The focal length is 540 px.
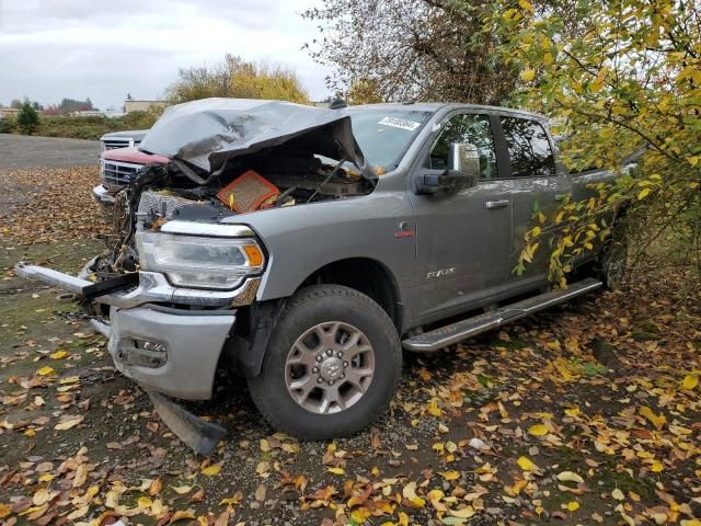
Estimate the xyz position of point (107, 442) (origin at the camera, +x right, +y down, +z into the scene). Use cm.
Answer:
(-136, 101, 306)

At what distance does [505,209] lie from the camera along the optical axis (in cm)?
410

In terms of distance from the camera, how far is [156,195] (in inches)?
129

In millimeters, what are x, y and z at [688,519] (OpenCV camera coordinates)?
(1603, 1218, 2584)

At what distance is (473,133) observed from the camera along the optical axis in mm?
4113

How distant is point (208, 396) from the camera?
9.18 ft

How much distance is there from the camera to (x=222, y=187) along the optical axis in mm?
3211

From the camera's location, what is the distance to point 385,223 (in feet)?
10.7

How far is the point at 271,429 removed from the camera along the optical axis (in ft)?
10.5

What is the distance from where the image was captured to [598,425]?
133 inches

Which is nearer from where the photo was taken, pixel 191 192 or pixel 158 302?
pixel 158 302

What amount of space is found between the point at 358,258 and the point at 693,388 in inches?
106

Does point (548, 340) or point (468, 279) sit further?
point (548, 340)

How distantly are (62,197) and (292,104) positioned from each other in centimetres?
952

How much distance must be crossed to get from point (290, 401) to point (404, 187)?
1.49 metres

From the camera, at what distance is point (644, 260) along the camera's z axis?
5.37 meters

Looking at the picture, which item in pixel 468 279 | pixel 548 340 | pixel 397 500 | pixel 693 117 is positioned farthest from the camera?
pixel 548 340

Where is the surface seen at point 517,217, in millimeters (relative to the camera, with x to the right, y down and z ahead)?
(1292, -352, 4215)

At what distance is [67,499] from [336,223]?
191 cm

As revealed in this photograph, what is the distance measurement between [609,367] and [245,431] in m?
2.85

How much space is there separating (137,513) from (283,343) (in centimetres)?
103

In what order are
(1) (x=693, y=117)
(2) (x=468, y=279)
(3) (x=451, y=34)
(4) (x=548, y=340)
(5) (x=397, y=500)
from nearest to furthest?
(5) (x=397, y=500)
(1) (x=693, y=117)
(2) (x=468, y=279)
(4) (x=548, y=340)
(3) (x=451, y=34)
